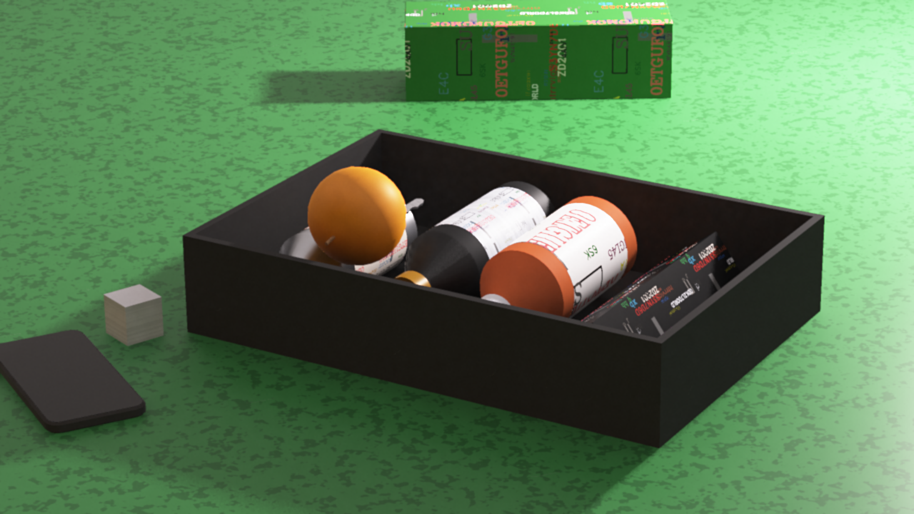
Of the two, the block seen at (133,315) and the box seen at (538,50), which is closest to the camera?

block

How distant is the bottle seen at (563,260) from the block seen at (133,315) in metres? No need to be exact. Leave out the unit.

0.3

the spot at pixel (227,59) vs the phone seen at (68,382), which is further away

spot at pixel (227,59)

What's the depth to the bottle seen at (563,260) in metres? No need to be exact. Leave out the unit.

1.8

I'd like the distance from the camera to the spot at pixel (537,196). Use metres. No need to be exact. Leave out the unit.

2.0

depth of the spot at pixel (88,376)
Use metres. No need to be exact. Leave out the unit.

1.8

